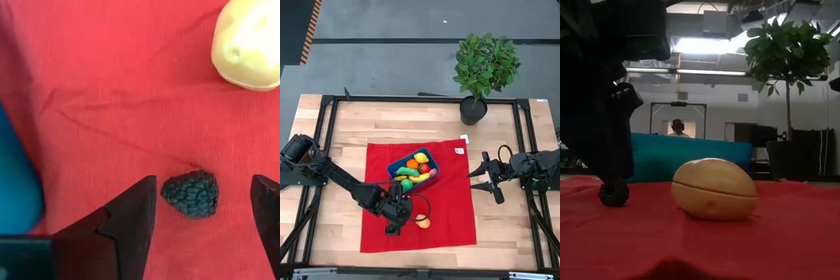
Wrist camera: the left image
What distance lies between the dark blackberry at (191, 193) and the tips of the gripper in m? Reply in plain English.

I'd put it at 0.009 metres.

